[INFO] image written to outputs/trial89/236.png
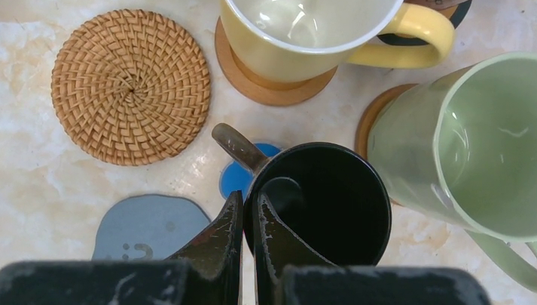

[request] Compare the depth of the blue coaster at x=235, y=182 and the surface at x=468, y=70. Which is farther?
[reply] blue coaster at x=235, y=182
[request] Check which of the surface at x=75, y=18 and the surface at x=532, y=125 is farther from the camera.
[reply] surface at x=75, y=18
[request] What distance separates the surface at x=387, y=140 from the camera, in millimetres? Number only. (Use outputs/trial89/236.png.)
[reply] 197
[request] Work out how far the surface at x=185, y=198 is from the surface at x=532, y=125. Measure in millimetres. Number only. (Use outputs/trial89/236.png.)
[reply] 215
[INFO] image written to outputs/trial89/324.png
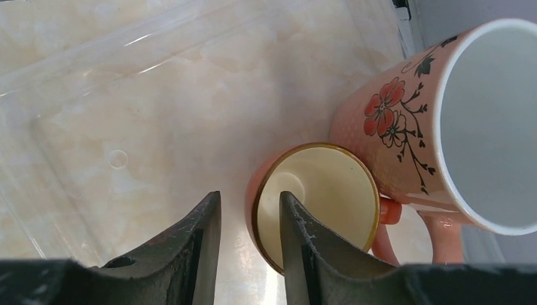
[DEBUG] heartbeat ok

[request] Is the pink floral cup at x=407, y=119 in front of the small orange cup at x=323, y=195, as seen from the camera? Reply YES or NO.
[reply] YES
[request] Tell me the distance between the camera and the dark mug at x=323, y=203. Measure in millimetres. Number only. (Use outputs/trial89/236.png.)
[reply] 185
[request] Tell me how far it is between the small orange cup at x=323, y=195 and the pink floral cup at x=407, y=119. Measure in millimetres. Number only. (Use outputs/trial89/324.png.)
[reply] 70
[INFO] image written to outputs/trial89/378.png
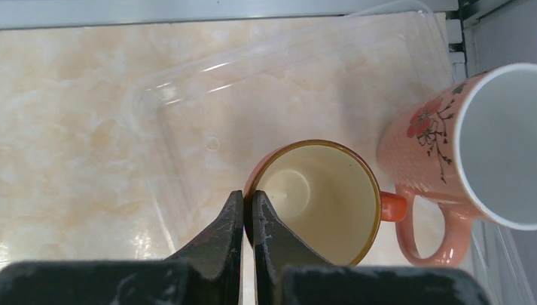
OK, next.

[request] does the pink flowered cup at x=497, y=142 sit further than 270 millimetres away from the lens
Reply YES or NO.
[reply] NO
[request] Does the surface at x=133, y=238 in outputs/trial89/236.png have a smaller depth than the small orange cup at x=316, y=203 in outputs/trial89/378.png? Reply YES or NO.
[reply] NO
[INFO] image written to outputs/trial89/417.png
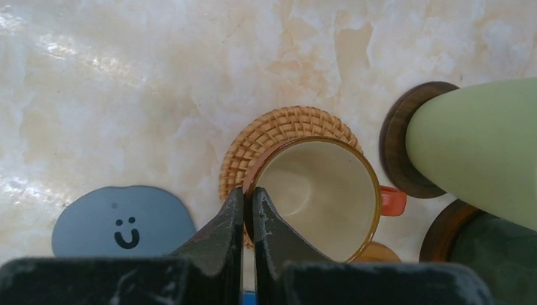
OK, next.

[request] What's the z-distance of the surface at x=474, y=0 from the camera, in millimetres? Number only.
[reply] 247
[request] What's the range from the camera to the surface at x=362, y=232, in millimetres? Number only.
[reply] 156
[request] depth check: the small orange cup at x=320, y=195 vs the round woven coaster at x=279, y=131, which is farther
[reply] round woven coaster
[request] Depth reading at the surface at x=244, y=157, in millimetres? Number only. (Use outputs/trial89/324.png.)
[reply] 200
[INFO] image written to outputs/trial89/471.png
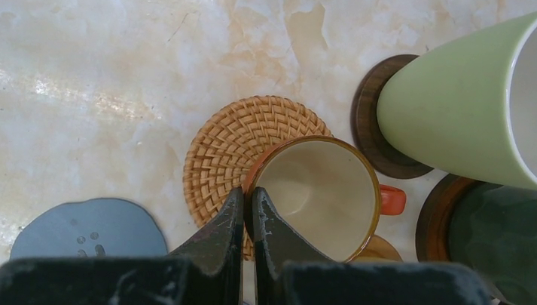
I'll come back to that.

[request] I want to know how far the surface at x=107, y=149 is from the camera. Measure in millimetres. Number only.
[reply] 189
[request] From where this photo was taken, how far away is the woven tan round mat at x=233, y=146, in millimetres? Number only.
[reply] 205
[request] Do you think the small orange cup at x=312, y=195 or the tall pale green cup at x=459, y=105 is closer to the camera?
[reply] tall pale green cup
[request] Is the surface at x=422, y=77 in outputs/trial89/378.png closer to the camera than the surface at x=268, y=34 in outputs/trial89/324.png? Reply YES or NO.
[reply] NO
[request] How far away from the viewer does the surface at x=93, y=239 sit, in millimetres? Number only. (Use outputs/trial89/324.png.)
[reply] 174
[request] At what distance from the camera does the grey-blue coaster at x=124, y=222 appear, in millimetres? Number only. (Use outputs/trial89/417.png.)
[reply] 200
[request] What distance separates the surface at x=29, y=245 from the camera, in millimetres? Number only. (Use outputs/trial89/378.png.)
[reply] 220
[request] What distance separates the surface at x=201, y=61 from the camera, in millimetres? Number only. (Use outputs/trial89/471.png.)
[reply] 201
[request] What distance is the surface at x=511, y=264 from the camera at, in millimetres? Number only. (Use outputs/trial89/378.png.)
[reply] 263
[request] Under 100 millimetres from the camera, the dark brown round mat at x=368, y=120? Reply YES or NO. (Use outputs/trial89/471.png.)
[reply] NO
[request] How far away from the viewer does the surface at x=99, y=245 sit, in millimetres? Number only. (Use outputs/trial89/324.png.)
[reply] 175
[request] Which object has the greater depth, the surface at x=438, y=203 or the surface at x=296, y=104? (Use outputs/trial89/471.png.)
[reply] surface at x=438, y=203
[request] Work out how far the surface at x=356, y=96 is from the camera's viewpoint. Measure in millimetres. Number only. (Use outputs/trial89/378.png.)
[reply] 261
